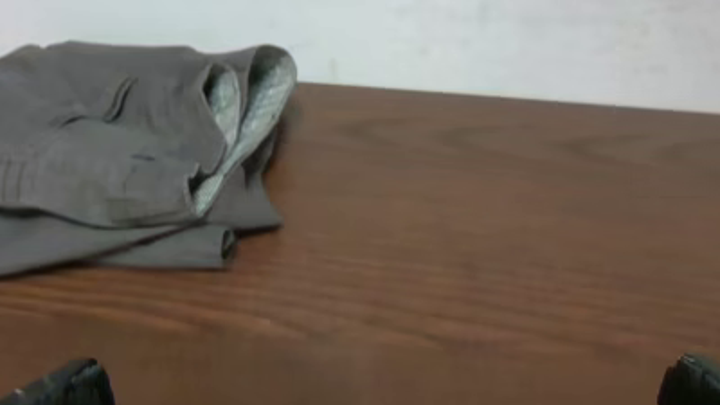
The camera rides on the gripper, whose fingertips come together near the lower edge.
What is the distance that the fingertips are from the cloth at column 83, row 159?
approx. 0.319 m
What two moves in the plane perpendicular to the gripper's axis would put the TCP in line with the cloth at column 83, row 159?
0.185 m left, then 0.071 m down
